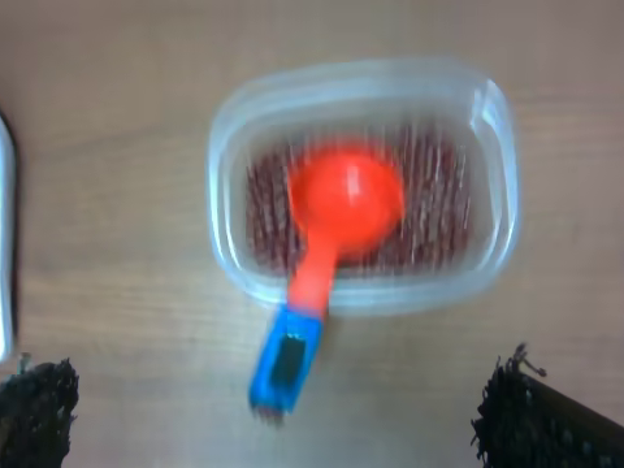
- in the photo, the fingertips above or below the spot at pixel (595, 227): below
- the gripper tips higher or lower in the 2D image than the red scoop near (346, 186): lower
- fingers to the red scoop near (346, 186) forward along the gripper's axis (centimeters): 16.5
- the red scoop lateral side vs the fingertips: right
